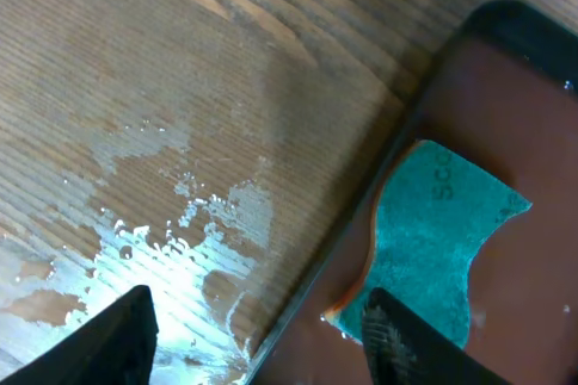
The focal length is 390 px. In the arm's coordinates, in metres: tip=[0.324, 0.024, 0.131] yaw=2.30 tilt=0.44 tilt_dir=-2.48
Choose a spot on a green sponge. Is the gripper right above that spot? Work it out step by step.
Green sponge: at (446, 204)
Where the gripper would land: (249, 222)
Gap right in the image ≈ 0.104 m
Gap up in the image ≈ 0.016 m
Image right, in the arm's axes = (cos(yaw), sin(yaw)) = (cos(2.30), sin(2.30)) = (-0.666, 0.746)
Image up, in the arm's axes = (-sin(yaw), cos(yaw)) = (-0.746, -0.666)
Move = gap right * image right + gap up * image up = 0.104 * (-0.666, 0.746) + 0.016 * (-0.746, -0.666) = (-0.081, 0.067) m
New position = tip + move = (0.324, 0.024) + (-0.081, 0.067) = (0.243, 0.091) m
Distance to move = sqrt((-0.081)^2 + 0.067^2) = 0.105 m
Lined up (within 0.02 m)? 0.105 >= 0.02, so no
